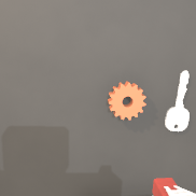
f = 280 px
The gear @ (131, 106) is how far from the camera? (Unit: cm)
22.8 centimeters.
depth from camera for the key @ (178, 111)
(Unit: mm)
239 millimeters.
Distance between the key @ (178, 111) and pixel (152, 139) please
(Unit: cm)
3.3 centimeters.
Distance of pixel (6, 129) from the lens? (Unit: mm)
236 millimeters.
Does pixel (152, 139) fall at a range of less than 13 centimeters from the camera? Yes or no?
No.
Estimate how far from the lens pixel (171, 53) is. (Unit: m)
0.232 meters.
